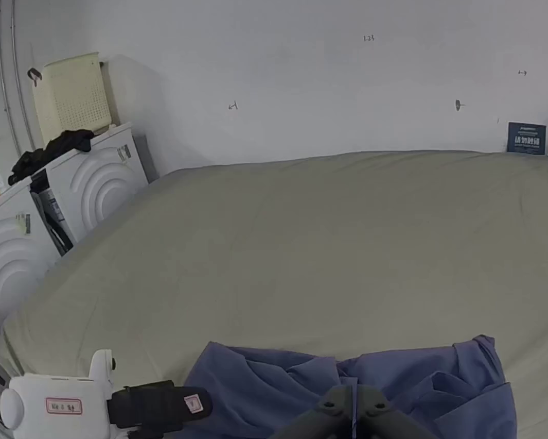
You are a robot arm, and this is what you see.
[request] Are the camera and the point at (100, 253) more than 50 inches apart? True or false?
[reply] False.
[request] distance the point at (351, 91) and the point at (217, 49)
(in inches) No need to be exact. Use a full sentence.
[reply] Measured in 3D, the distance from the point at (351, 91) to the point at (217, 49) is 26 inches.
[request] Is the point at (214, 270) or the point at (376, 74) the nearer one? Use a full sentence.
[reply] Weighing the point at (214, 270) against the point at (376, 74) for camera distance, the nearer is the point at (214, 270).
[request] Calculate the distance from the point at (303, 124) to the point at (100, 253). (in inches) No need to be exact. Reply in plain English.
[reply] Straight-line distance, the point at (303, 124) to the point at (100, 253): 37 inches.
